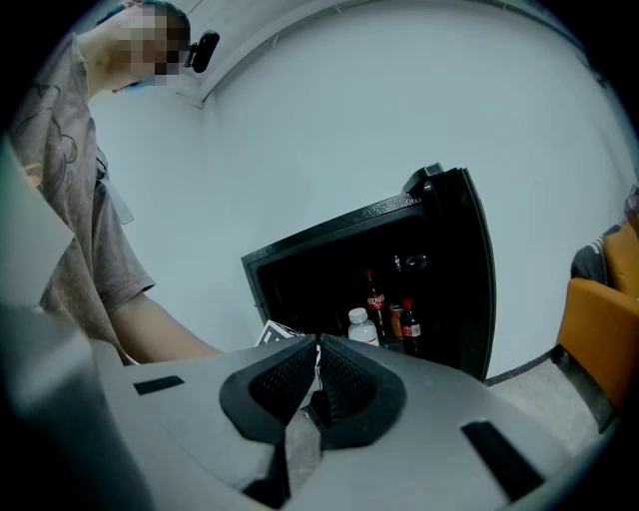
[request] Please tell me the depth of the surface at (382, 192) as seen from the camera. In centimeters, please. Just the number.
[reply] 54.3
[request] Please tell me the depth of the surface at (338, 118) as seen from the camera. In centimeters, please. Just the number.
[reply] 55.2
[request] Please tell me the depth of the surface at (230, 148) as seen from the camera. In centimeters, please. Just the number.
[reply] 79.0
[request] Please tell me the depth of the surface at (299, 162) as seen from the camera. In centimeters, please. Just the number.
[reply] 64.5
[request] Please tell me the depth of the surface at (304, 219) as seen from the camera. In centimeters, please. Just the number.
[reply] 67.1
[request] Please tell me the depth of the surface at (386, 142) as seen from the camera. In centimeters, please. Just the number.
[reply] 50.4
